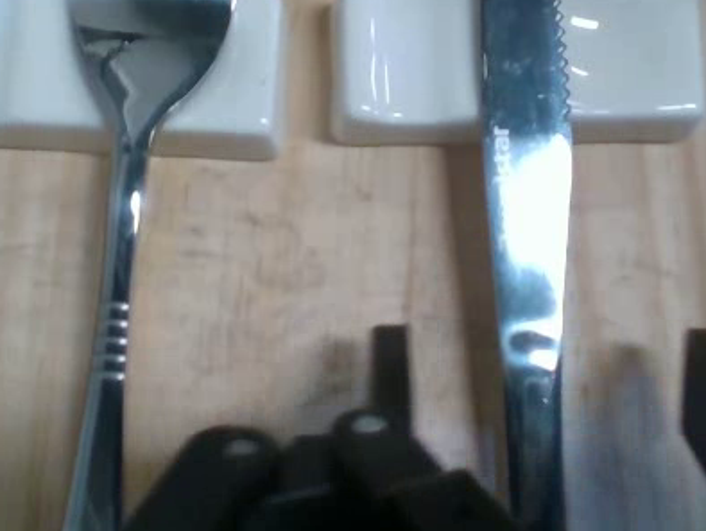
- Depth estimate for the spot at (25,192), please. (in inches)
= 8.8
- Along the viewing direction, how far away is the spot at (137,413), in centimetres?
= 21.9
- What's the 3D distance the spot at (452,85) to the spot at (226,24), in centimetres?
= 4.7
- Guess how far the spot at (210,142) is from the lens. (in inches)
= 8.6
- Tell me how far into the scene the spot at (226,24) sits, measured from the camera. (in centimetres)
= 21.0
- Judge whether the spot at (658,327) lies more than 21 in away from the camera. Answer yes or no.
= No.
